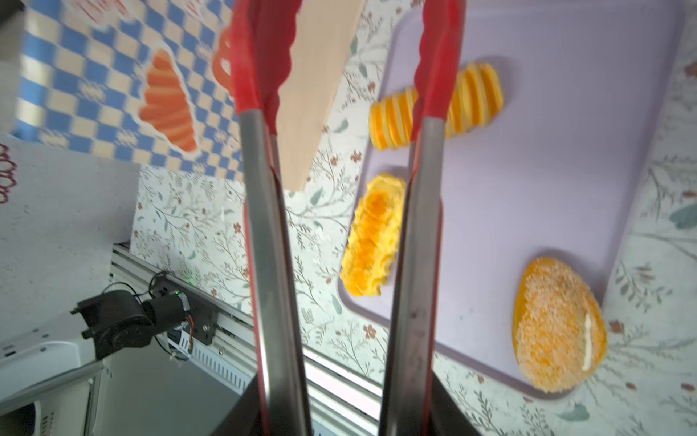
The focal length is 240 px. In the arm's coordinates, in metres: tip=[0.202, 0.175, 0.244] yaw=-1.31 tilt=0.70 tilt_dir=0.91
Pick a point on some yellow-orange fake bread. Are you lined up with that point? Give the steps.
Yellow-orange fake bread: at (557, 320)
Going straight down, the gripper lands at: (429, 269)
Offset right in the picture ≈ 0.111 m
Offset up in the picture ≈ -0.027 m
Picture right, in the arm's axes = (cos(yaw), sin(yaw)) = (cos(-1.31), sin(-1.31)) = (0.258, -0.966)
Picture up, in the arm's axes = (-sin(yaw), cos(yaw)) = (0.966, 0.258)
Move = offset right × picture right + offset up × picture up = 0.111 × (0.258, -0.966) + (-0.027) × (0.966, 0.258) = (0.003, -0.114) m
Target = tip + move = (0.202, 0.175) + (0.003, -0.114) = (0.205, 0.061) m
Length of the move = √(0.003² + (-0.114)²) = 0.114 m
Lined up (within 0.02 m)? 0.114 ≥ 0.02, so no
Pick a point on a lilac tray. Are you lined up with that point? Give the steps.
Lilac tray: at (543, 174)
Going straight down, the gripper lands at: (429, 269)
Offset right in the picture ≈ 0.118 m
Offset up in the picture ≈ 0.098 m
Picture right, in the arm's axes = (cos(yaw), sin(yaw)) = (cos(-1.31), sin(-1.31)) = (0.258, -0.966)
Picture up, in the arm's axes = (-sin(yaw), cos(yaw)) = (0.966, 0.258)
Move = offset right × picture right + offset up × picture up = 0.118 × (0.258, -0.966) + 0.098 × (0.966, 0.258) = (0.125, -0.089) m
Target = tip + move = (0.202, 0.175) + (0.125, -0.089) = (0.327, 0.086) m
Length of the move = √(0.125² + (-0.089)²) = 0.153 m
Lined up (within 0.02 m)? 0.153 ≥ 0.02, so no
